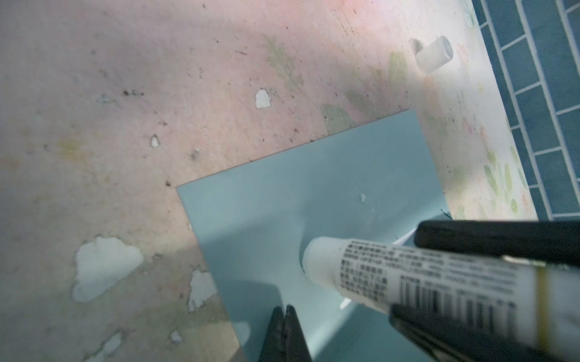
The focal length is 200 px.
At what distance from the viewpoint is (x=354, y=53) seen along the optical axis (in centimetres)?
16.7

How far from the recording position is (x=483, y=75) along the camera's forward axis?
35.1 centimetres

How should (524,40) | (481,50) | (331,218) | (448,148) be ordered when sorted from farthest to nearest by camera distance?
(524,40) → (481,50) → (448,148) → (331,218)

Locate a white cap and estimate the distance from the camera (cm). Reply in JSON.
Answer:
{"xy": [434, 58], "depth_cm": 21.9}

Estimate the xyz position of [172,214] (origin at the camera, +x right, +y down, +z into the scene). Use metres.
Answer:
(-0.045, 0.006, 0.084)

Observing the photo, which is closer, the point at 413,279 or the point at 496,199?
the point at 413,279

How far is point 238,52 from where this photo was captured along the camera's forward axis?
0.112 meters

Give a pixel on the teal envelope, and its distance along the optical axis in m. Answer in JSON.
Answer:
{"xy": [313, 175], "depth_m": 0.123}

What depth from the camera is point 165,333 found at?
0.251 ft

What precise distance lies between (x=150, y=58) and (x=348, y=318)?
15.9 centimetres

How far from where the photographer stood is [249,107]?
0.110 meters

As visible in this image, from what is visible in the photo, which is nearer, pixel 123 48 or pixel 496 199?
pixel 123 48

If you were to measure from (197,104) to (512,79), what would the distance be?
0.641 metres

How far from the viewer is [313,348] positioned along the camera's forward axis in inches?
4.15

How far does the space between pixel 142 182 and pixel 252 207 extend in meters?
0.047

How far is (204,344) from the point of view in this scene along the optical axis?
0.082 metres

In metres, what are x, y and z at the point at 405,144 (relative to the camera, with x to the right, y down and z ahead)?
(0.111, -0.044, 0.183)

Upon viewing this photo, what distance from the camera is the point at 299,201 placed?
0.115 metres
